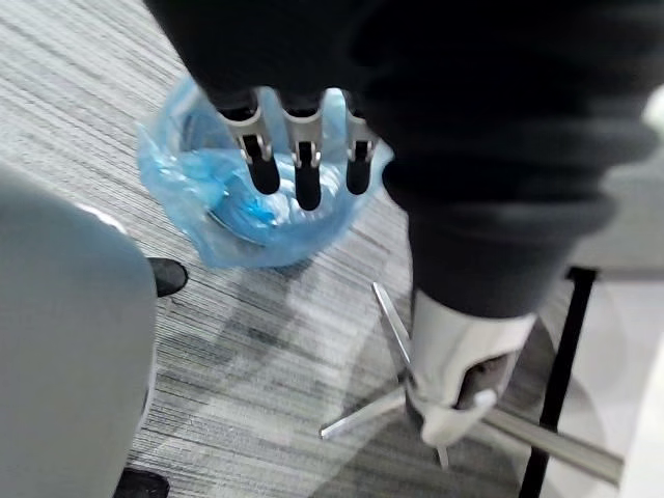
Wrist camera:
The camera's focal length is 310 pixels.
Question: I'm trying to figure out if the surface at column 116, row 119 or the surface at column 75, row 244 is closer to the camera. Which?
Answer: The surface at column 75, row 244

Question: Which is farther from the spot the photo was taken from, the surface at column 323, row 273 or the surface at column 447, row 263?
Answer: The surface at column 323, row 273

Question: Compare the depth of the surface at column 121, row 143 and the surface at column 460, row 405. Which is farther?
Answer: The surface at column 121, row 143

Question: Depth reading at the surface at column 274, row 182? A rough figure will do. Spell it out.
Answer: Six inches

